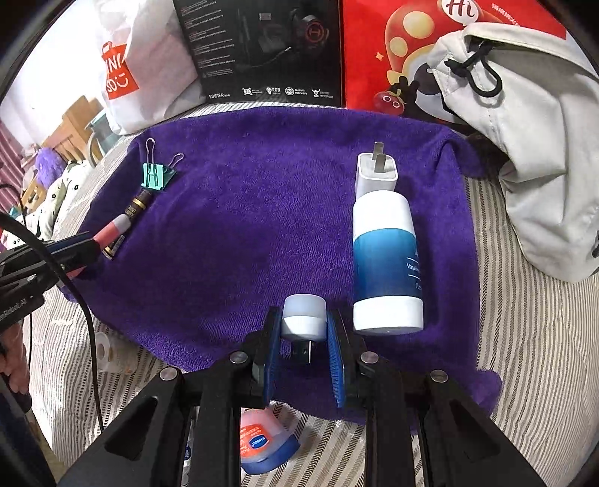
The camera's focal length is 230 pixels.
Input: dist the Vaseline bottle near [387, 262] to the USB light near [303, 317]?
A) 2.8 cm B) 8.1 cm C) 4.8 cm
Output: C
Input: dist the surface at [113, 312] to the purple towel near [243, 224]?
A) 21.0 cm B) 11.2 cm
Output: B
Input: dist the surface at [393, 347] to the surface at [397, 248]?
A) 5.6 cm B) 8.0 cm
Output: A
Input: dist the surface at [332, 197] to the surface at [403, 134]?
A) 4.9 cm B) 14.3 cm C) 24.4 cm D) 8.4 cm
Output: D
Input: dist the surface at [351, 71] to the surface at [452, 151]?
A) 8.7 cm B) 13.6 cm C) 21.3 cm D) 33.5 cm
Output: B
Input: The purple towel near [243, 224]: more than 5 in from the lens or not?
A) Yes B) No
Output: A
